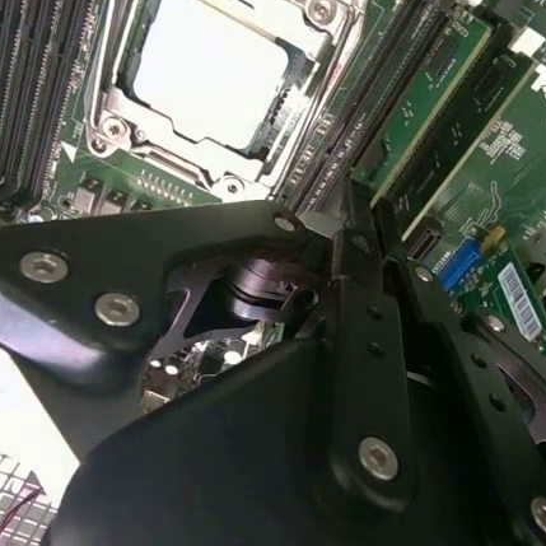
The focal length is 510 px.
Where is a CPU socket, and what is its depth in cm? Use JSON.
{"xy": [228, 43], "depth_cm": 15.9}
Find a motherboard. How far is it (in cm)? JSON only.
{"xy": [513, 163], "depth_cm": 18.0}
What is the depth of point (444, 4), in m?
0.15
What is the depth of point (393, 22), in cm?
15.7
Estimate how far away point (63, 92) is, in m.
0.18
